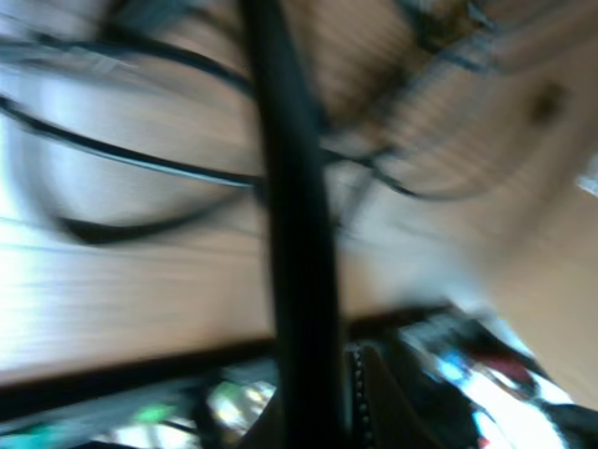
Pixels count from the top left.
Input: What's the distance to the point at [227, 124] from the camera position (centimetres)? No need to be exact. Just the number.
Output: 18
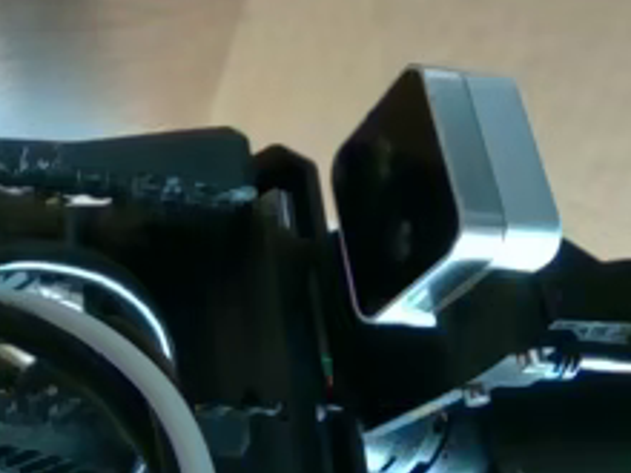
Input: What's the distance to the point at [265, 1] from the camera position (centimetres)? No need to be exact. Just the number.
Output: 91
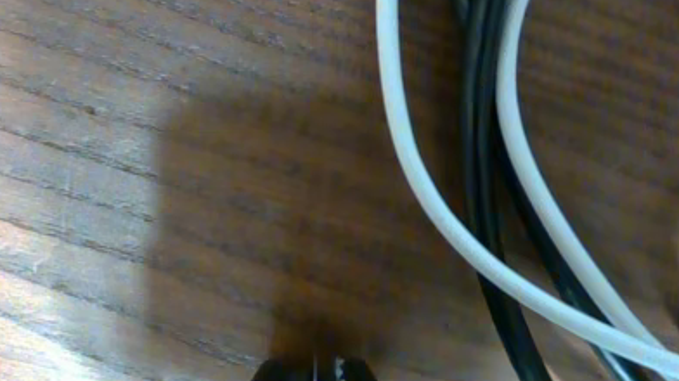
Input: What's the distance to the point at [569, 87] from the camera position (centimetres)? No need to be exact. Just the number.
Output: 9
